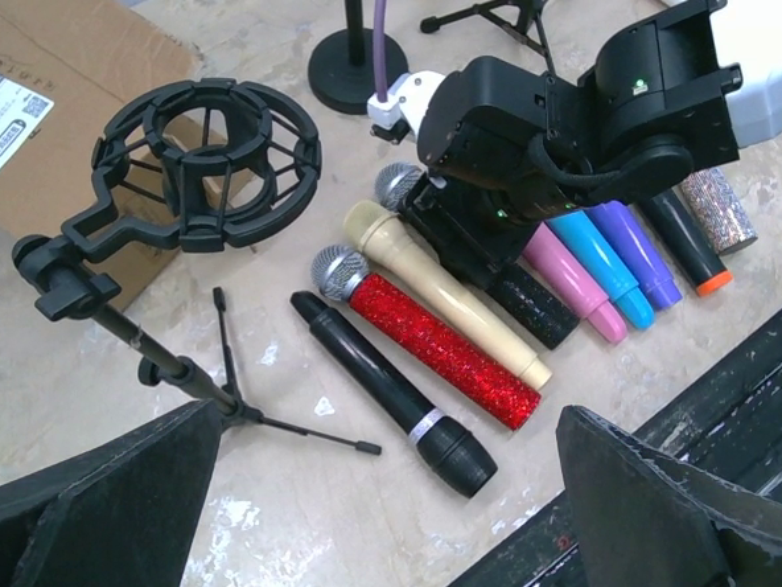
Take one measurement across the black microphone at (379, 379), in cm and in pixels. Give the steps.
Actual size ≈ 23.4 cm
Edges: (293, 293), (484, 485)
Size in pixels = √((484 - 293)² + (485 - 293)²) = 271 px
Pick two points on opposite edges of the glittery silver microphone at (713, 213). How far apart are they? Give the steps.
Actual size ≈ 4.1 cm
Edges: (699, 222), (737, 199)
Size in pixels = √((737 - 699)² + (222 - 199)²) = 44 px
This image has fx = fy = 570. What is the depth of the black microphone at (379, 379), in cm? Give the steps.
Depth = focal length × actual size / size in pixels = 570 × 23.4 / 271 = 49.2 cm
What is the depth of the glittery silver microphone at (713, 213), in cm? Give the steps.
Depth = focal length × actual size / size in pixels = 570 × 4.1 / 44 = 53.1 cm
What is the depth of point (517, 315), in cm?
51.0
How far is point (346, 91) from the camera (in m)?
0.600
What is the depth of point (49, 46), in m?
0.456
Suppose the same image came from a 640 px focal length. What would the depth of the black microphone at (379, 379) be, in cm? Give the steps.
Depth = focal length × actual size / size in pixels = 640 × 23.4 / 271 = 55.3 cm
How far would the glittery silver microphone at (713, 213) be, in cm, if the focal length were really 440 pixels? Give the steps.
Depth = focal length × actual size / size in pixels = 440 × 4.1 / 44 = 41.0 cm
